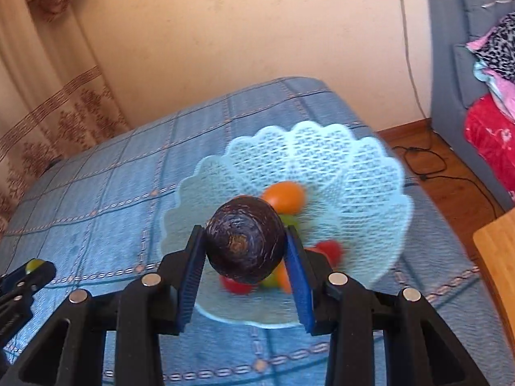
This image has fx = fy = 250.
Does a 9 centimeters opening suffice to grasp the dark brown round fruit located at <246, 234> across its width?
Yes.
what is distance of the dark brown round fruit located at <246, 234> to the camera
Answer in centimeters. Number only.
10.7
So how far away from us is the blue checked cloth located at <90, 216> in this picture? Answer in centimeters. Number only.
36.6
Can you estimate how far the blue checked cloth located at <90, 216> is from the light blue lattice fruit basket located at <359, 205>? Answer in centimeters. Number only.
40.1
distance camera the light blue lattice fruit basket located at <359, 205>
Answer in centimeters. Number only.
21.5
